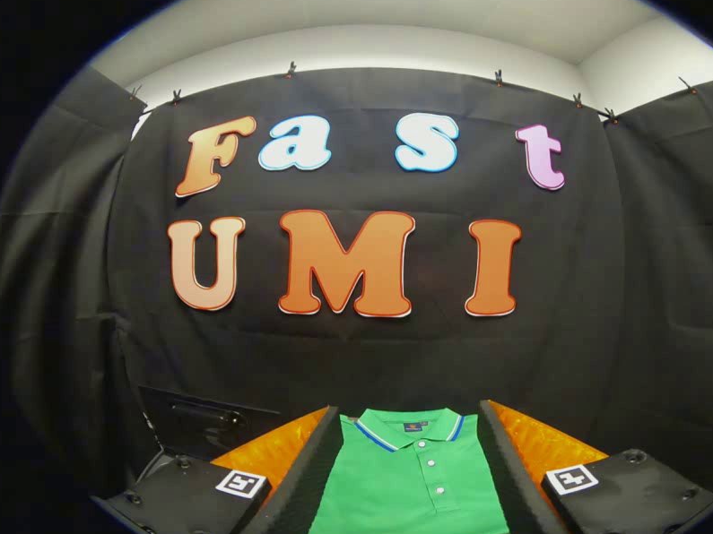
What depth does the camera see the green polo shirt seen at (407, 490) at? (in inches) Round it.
~10 in
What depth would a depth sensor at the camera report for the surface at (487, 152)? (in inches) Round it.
~33 in
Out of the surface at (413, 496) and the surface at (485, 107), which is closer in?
The surface at (413, 496)
